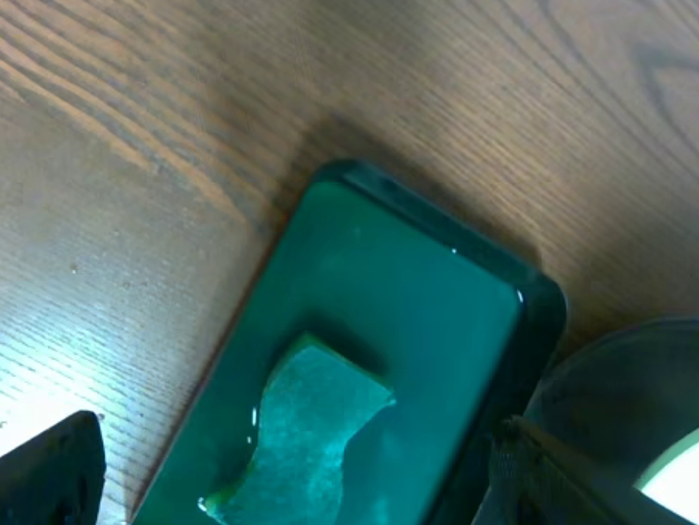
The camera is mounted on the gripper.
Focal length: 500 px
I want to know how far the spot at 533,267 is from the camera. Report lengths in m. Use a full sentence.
Relative to the camera, the spot at 533,267 sits at a depth of 0.336 m.
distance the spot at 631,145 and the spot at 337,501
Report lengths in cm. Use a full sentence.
The distance of the spot at 631,145 from the spot at 337,501 is about 32.6 cm.
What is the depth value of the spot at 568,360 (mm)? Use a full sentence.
Relative to the camera, the spot at 568,360 sits at a depth of 370 mm.
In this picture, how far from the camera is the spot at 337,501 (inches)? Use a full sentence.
The spot at 337,501 has a depth from the camera of 11.6 in.
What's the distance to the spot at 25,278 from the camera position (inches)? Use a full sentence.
The z-distance from the camera to the spot at 25,278 is 10.1 in.
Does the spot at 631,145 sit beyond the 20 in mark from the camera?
no
